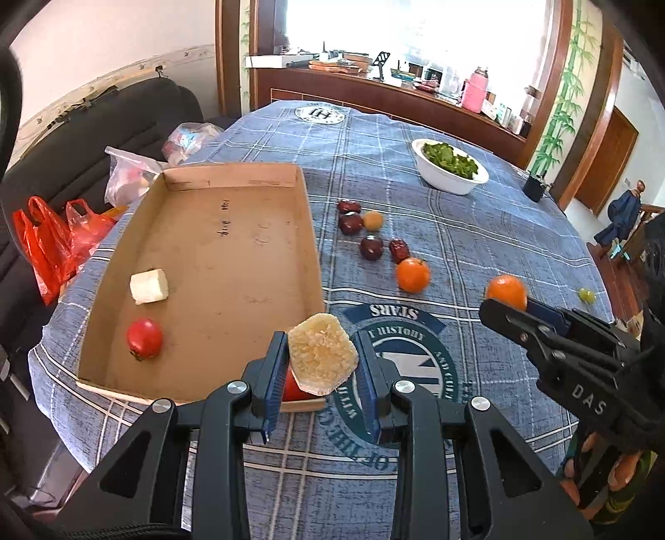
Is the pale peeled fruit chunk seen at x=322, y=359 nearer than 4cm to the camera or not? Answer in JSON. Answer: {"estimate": false}
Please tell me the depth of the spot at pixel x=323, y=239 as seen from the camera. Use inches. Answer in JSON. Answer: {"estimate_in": 12}
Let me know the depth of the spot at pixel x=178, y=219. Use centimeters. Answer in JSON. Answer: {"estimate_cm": 29}
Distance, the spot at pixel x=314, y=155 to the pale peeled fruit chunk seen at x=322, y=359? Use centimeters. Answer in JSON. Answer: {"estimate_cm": 40}
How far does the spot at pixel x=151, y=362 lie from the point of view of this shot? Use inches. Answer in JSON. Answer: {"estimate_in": 7}
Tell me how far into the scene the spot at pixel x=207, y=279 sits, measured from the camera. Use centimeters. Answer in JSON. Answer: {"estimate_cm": 24}
